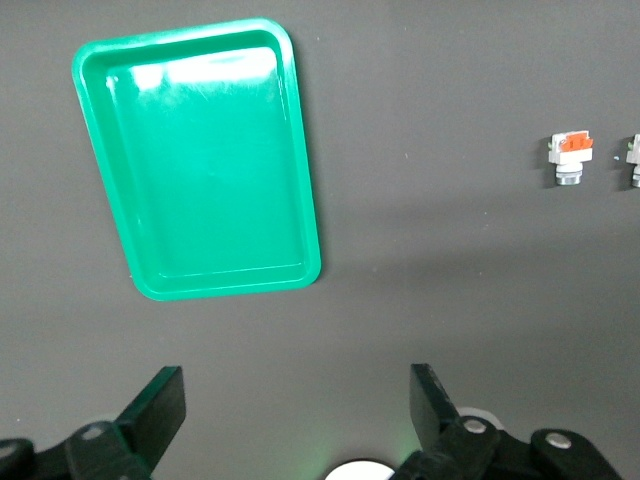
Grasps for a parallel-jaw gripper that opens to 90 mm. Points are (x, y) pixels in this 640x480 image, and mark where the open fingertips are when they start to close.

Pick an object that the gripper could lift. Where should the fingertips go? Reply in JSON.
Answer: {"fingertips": [[550, 191], [580, 121]]}

